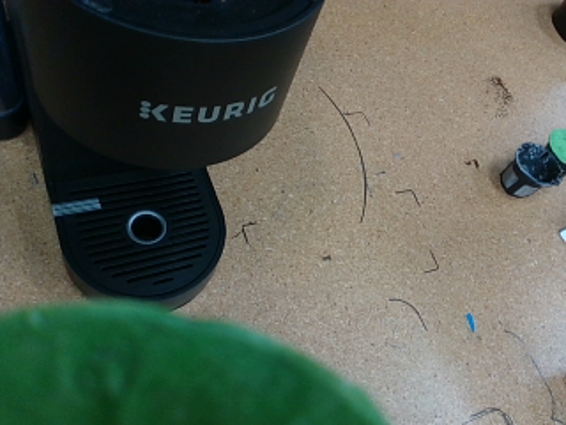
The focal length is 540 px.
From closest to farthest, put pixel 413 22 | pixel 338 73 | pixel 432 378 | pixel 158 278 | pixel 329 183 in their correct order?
1. pixel 158 278
2. pixel 432 378
3. pixel 329 183
4. pixel 338 73
5. pixel 413 22

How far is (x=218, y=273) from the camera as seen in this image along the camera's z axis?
0.43 meters

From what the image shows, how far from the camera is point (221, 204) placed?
1.532 ft

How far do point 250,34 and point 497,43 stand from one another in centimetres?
59.9

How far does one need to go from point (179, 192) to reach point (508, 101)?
0.42m

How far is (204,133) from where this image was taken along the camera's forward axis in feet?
0.73

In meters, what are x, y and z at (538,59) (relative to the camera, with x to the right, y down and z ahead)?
(0.317, -0.196, 0.702)

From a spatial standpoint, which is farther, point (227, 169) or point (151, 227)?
point (227, 169)

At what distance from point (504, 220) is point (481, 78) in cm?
19.6

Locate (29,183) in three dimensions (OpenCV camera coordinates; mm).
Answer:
(-205, -22, 427)

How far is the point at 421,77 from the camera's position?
622 millimetres

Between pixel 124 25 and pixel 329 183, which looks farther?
pixel 329 183

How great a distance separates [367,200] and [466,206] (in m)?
0.11

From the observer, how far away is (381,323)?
0.45 metres

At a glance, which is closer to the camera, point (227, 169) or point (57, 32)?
point (57, 32)

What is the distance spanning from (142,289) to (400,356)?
213 mm

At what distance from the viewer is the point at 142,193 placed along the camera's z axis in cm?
41.7

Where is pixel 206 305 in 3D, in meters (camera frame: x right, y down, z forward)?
(-0.066, 0.072, 0.419)

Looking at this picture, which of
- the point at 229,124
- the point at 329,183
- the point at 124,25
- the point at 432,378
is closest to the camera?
the point at 124,25

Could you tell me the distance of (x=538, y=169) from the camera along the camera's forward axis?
56.0 cm

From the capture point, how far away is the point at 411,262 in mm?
492

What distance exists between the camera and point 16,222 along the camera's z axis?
1.343 ft

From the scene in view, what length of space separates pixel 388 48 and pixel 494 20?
7.45 inches
